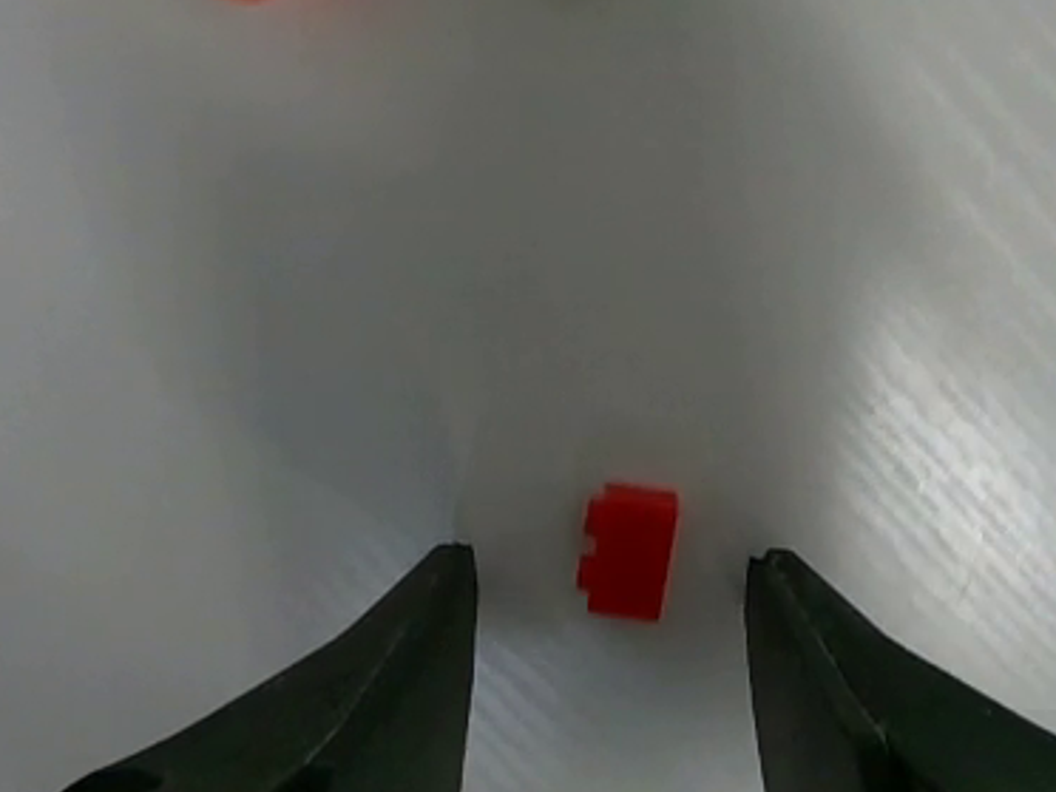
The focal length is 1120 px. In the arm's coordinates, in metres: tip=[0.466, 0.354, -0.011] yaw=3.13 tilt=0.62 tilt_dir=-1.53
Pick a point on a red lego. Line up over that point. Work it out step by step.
Red lego: at (631, 520)
Where the gripper would land: (610, 567)
Offset right in the image: about 0.003 m
Offset up in the image: about 0.008 m
Image right, in the arm's axes = (cos(yaw), sin(yaw)) = (cos(3.13), sin(3.13)) = (-1.000, 0.012)
Image up, in the arm's axes = (-sin(yaw), cos(yaw)) = (-0.012, -1.000)
Move = offset right * image right + offset up * image up = 0.003 * (-1.000, 0.012) + 0.008 * (-0.012, -1.000) = (-0.003, -0.008) m
Target = tip + move = (0.466, 0.354) + (-0.003, -0.008) = (0.463, 0.346) m
Length of the move = sqrt((-0.003)^2 + (-0.008)^2) = 0.009 m
Lined up before moving (within 0.02 m)? 0.009 < 0.02, so yes
